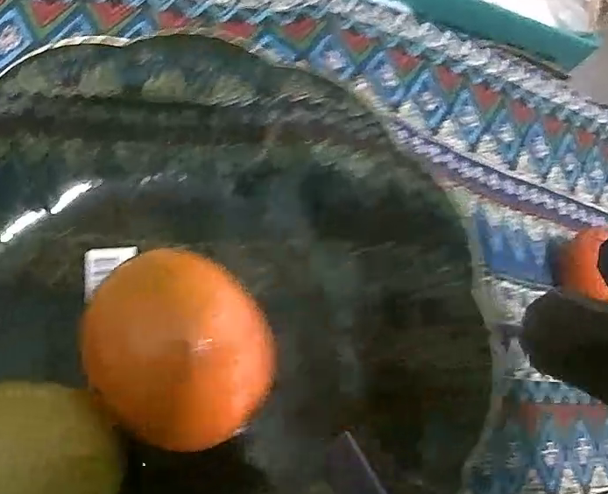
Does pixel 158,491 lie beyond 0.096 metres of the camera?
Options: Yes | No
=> Yes
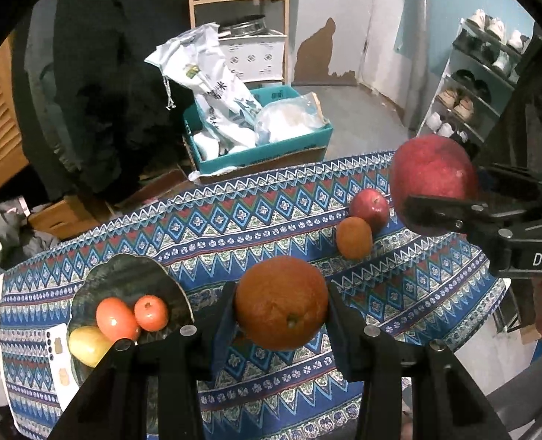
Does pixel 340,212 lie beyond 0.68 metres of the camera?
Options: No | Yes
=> No
